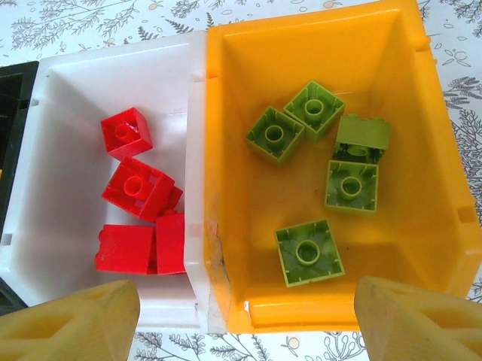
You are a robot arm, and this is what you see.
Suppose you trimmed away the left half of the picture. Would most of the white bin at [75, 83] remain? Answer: No
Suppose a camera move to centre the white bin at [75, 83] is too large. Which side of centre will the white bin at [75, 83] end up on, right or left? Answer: Right
